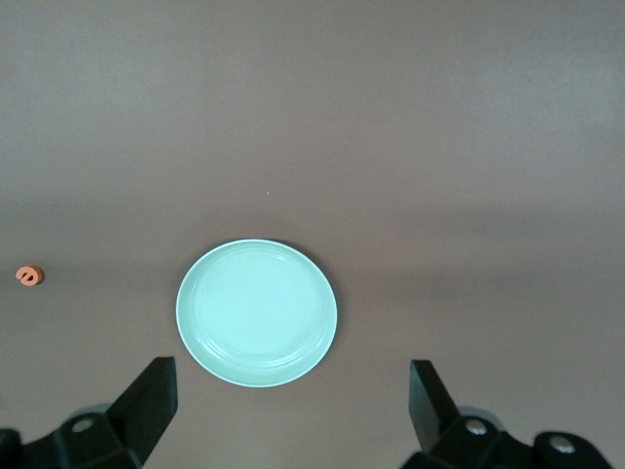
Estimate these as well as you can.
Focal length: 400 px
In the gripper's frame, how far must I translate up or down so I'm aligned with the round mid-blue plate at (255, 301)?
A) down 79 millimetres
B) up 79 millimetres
A
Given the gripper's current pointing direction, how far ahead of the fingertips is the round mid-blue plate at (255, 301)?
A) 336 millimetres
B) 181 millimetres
A
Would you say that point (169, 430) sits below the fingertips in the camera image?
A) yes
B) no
A
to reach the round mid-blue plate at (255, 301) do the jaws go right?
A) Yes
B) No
B
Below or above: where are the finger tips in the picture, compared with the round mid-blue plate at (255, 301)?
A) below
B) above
A
